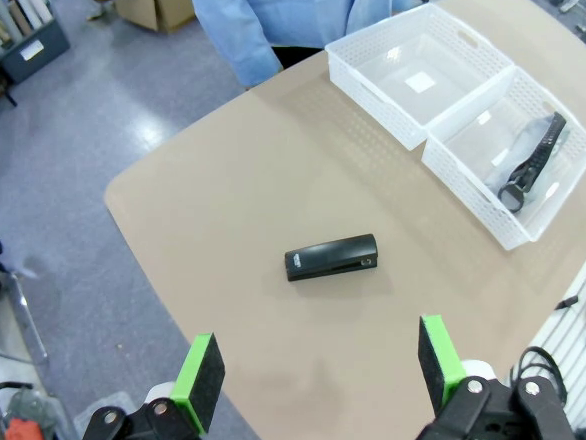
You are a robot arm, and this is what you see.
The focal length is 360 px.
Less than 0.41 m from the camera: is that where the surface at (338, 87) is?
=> No
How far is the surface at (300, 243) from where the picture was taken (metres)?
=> ~0.489 m
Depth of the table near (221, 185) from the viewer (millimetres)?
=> ~527 mm
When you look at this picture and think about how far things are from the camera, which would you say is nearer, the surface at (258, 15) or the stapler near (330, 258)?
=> The stapler near (330, 258)
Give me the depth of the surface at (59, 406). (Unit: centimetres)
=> ~113.0 cm
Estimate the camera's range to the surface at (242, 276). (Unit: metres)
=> ~0.473 m
